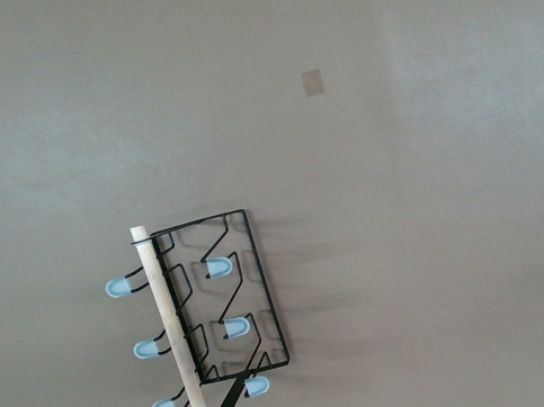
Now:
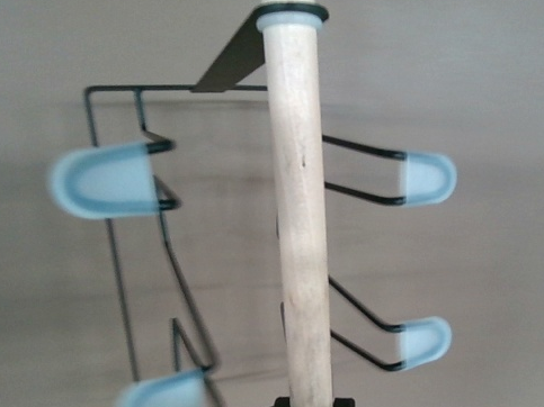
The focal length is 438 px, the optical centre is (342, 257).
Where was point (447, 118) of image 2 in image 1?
[466, 156]
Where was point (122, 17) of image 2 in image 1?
[272, 146]
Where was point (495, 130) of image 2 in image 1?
[504, 156]
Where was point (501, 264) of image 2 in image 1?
[537, 248]
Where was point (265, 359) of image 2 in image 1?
[373, 329]
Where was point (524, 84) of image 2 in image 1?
[519, 121]
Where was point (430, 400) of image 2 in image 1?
[503, 359]
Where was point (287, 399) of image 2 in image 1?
on the gripper
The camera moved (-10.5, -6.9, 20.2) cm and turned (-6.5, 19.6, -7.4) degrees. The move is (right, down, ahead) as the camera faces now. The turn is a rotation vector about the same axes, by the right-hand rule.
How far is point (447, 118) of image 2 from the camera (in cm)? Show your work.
Match in image 1: (466, 156)
Lens distortion: small
Without the rotation = (466, 156) rotated by (6.5, -19.6, 7.4) degrees = (330, 114)
Parallax in x = 330 - 447 = -117 px
Pixels from centre = 330 - 342 = -12 px
Depth = (focal length * move right - pixels from centre * move ahead) / parallax = (438 * (-10.5) - (-12) * 20.2) / (-117) = (-4599 - (-242.4)) / (-117) = -4356.6 / (-117) = 37.2 cm
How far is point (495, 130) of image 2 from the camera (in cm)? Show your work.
Match in image 1: (504, 156)
Lens distortion: small
Without the rotation = (504, 156) rotated by (6.5, -19.6, 7.4) degrees = (364, 122)
Parallax in x = 364 - 495 = -131 px
Pixels from centre = 364 - 342 = 22 px
Depth = (focal length * move right - pixels from centre * move ahead) / parallax = (438 * (-10.5) - 22 * 20.2) / (-131) = (-4599 - 444.4) / (-131) = -5043.4 / (-131) = 38.5 cm
